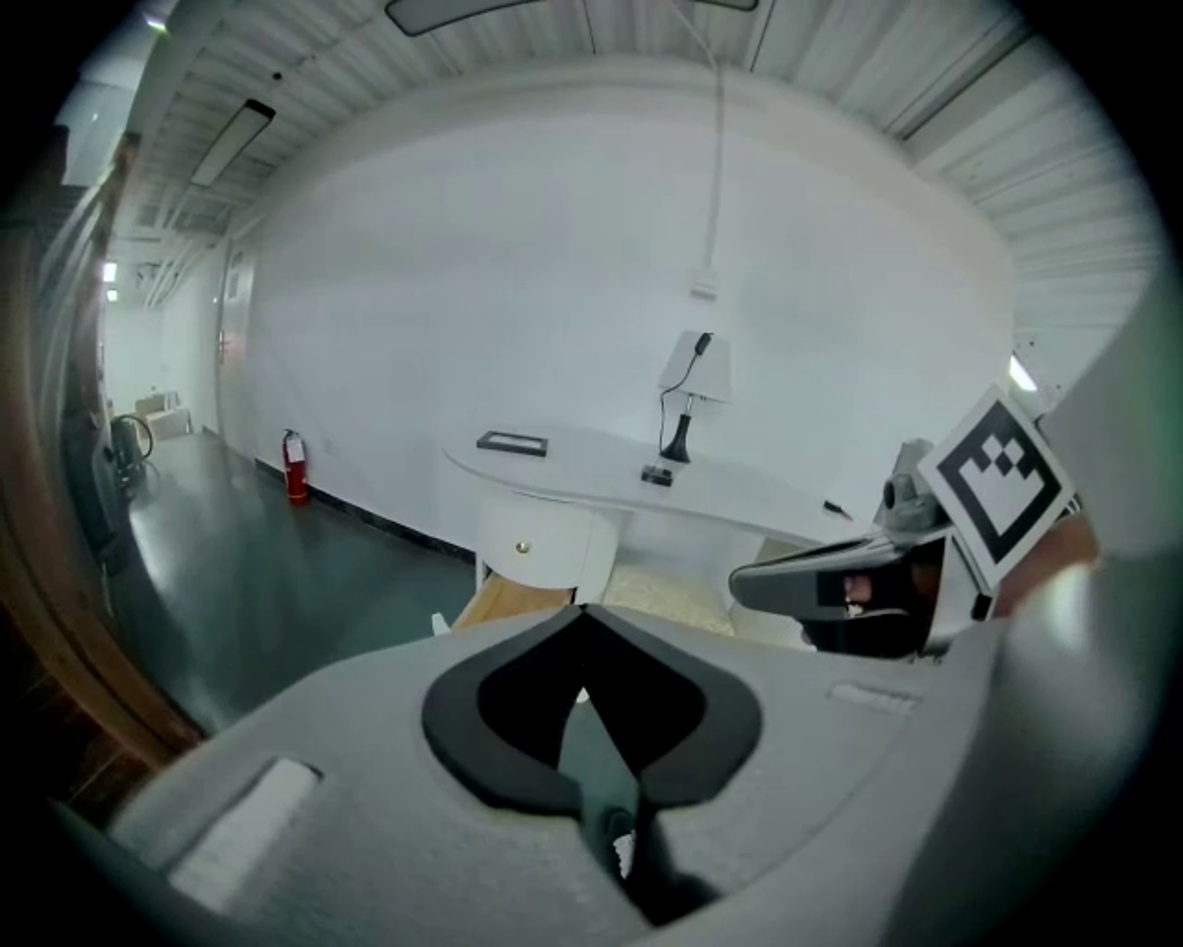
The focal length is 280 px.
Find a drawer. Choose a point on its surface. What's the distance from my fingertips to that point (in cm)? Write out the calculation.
Where the fingertips would meet: pixel (608, 598), depth ≈ 11.0 cm
Drawer: pixel (531, 541), depth ≈ 55.7 cm
Forward = object depth − fingertip depth = 55.7 − 11.0 = 44.7 cm
Right of the fingertips ≈ -12.6 cm
Down from the fingertips ≈ 9.2 cm
Straight-line distance = √(forward² + right² + down²) = √(44.7² + (-12.6)² + 9.2²) = 47.3 cm
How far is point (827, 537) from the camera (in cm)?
45.7
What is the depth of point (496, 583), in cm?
70.6
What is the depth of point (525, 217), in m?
0.821
